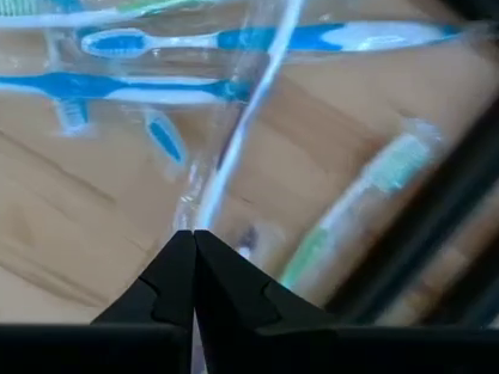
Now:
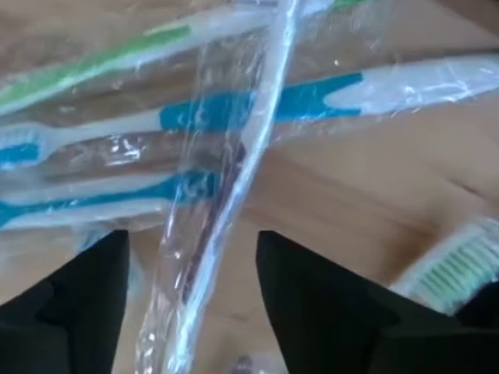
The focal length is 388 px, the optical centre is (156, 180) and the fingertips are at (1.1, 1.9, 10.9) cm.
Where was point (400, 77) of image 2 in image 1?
[367, 28]
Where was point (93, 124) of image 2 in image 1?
[173, 37]
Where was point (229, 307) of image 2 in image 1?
[242, 193]
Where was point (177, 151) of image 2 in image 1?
[224, 63]
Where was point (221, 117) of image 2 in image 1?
[256, 42]
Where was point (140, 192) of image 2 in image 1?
[198, 87]
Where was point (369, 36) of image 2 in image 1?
[349, 2]
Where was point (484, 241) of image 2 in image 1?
[414, 145]
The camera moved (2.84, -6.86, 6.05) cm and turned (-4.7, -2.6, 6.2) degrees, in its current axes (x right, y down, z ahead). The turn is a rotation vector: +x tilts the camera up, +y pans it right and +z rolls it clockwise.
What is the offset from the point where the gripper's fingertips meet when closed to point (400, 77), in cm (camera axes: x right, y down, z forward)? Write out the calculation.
In image 1: (367, 28)
Lens distortion: small
Corrected for the turn = (367, 28) rotated by (4.7, 2.6, -6.2) degrees = (379, -39)
Disparity in y = -39 − 77 = -116 px
Pixels from centre = -39 − 180 = -219 px
Depth = (focal length × move down − pixels from centre × move ahead) ÷ disparity = (388 × (-6.86) − (-219) × 6.05) ÷ (-116) = (-2661.68 − (-1324.95)) ÷ (-116) = -1336.73 ÷ (-116) = 11.5 cm
Right of the camera = (x − centre x) × depth ÷ focal length = (400 − 156) × 11.5 ÷ 388 = 7.2 cm
Down from the camera = (y − centre y) × depth ÷ focal length = (77 − 180) × 11.5 ÷ 388 = -3.1 cm
From the fingertips = (right, down, depth) − fingertips = (7.2, -3.1, 11.5) − (1.1, 1.9, 10.9) = (6.1, -5.0, 0.6) cm
Would the fingertips close on that exact spot? no
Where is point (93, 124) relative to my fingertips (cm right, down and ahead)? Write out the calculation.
In image 1: (173, 37)
Lens distortion: small
Corrected for the turn = (173, 37) rotated by (4.7, 2.6, -6.2) degrees = (174, -3)
Disparity in y = -3 − 124 = -127 px
Pixels from centre = -3 − 180 = -183 px
Depth = (focal length × move down − pixels from centre × move ahead) ÷ disparity = (388 × (-6.86) − (-183) × 6.05) ÷ (-127) = (-2661.68 − (-1107.15)) ÷ (-127) = -1554.53 ÷ (-127) = 12.2 cm
Right of the camera = (x − centre x) × depth ÷ focal length = (93 − 156) × 12.2 ÷ 388 = -2.0 cm
Down from the camera = (y − centre y) × depth ÷ focal length = (124 − 180) × 12.2 ÷ 388 = -1.8 cm
From the fingertips = (right, down, depth) − fingertips = (-2.0, -1.8, 12.2) − (1.1, 1.9, 10.9) = (-3.1, -3.7, 1.3) cm
Would the fingertips close on that exact spot? no
